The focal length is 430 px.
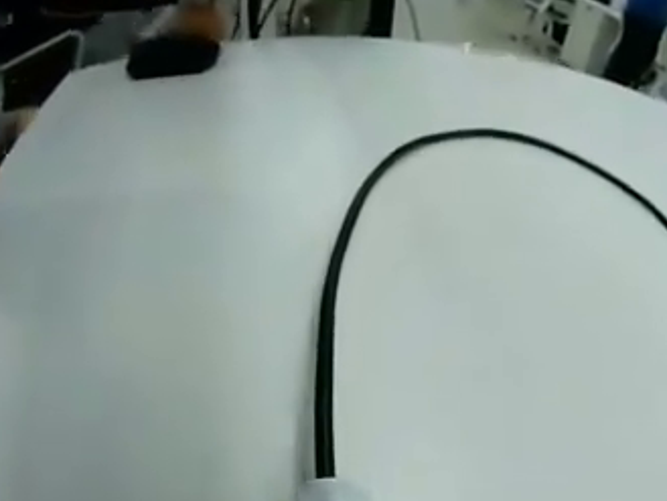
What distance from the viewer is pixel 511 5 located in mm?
3959

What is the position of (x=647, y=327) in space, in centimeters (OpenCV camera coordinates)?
(18.8, 3.5, 20.4)

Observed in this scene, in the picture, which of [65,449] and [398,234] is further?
[398,234]

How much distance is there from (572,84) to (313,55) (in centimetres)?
36.7

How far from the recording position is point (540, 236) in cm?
24.8

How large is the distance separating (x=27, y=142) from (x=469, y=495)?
411 mm

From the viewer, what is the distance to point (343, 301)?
196 millimetres

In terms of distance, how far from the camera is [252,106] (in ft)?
1.104

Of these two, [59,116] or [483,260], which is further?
[59,116]

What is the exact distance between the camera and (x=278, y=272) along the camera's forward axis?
20.6cm

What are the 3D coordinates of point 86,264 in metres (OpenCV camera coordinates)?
(-0.131, 0.002, 0.203)

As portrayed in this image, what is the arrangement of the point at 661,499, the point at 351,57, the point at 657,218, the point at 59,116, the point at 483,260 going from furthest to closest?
the point at 351,57 → the point at 59,116 → the point at 657,218 → the point at 483,260 → the point at 661,499

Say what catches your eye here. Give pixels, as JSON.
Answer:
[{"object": "cable", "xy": [327, 299]}]

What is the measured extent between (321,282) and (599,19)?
12.906 feet

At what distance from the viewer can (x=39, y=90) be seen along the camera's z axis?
1064 millimetres

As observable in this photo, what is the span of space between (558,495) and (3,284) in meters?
0.295

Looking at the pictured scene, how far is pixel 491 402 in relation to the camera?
164 millimetres

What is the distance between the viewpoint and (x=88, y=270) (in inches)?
7.86
